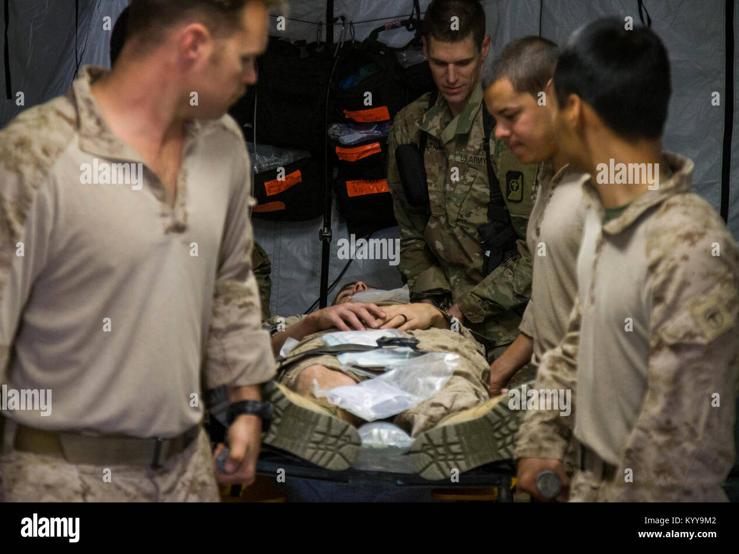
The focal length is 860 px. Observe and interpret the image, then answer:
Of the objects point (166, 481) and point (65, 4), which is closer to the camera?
point (166, 481)

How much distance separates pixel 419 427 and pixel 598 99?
96 centimetres

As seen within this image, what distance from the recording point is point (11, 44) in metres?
2.65

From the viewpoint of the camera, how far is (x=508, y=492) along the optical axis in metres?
1.97

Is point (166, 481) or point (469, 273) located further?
point (469, 273)

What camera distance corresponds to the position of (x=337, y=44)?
3.60 metres

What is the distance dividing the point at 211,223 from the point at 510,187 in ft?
5.05

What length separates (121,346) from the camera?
49.2 inches

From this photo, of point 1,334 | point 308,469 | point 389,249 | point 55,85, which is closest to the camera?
point 1,334

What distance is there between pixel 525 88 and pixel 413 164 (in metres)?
1.26

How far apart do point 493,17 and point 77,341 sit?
2713 millimetres

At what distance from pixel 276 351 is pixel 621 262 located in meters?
1.64

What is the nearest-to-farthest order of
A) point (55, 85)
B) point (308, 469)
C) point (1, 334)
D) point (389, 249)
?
point (1, 334) → point (308, 469) → point (55, 85) → point (389, 249)

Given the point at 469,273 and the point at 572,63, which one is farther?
the point at 469,273

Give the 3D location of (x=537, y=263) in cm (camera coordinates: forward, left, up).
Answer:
(169, -33, 3)

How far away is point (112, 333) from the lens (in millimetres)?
1238

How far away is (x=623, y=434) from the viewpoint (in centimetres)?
131

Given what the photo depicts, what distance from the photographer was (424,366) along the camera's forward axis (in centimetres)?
234

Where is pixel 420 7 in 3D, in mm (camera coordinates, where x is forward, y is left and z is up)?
(3615, -213, 1126)

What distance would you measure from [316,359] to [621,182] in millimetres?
1274

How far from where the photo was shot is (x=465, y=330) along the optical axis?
2784 mm

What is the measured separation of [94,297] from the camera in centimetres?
121

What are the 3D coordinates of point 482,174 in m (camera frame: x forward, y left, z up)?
(2.94, -0.38, 0.35)
